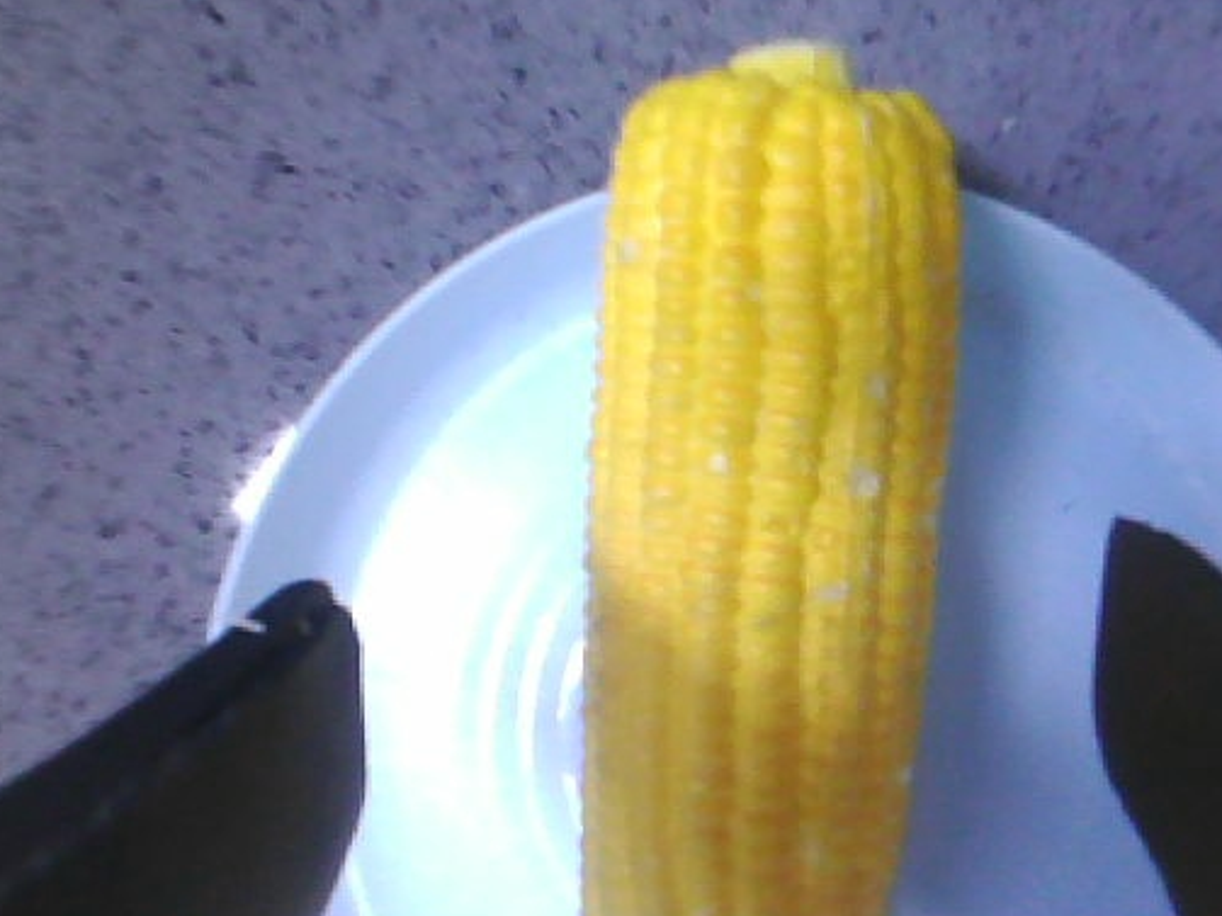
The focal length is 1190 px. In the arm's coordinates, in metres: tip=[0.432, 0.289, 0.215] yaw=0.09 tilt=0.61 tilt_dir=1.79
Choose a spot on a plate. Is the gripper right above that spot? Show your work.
Plate: at (426, 492)
Where the gripper would land: (774, 651)
Error right in the image ~ -0.064 m
Error up in the image ~ 0.028 m
Image right, in the arm's axes = (cos(yaw), sin(yaw)) = (cos(0.09), sin(0.09)) = (0.996, 0.090)
Image up, in the arm's axes = (-sin(yaw), cos(yaw)) = (-0.090, 0.996)
Move = error right * image right + error up * image up = -0.064 * (0.996, 0.090) + 0.028 * (-0.090, 0.996) = (-0.066, 0.022) m
Goal = tip + move = (0.432, 0.289) + (-0.066, 0.022) = (0.366, 0.311) m
Distance to move = sqrt((-0.066)**2 + 0.022**2) = 0.070 m
Lined up (within 0.02 m)? 0.070 >= 0.02, so no
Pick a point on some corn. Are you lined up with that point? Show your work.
Corn: at (783, 212)
Where the gripper would land: (774, 651)
Error right in the image ~ 0.004 m
Error up in the image ~ 0.055 m
Image right, in the arm's axes = (cos(yaw), sin(yaw)) = (cos(0.09), sin(0.09)) = (0.996, 0.090)
Image up, in the arm's axes = (-sin(yaw), cos(yaw)) = (-0.090, 0.996)
Move = error right * image right + error up * image up = 0.004 * (0.996, 0.090) + 0.055 * (-0.090, 0.996) = (-0.001, 0.055) m
Goal = tip + move = (0.432, 0.289) + (-0.001, 0.055) = (0.431, 0.344) m
Distance to move = sqrt((-0.001)**2 + 0.055**2) = 0.055 m
Lined up (within 0.02 m)? 0.055 >= 0.02, so no
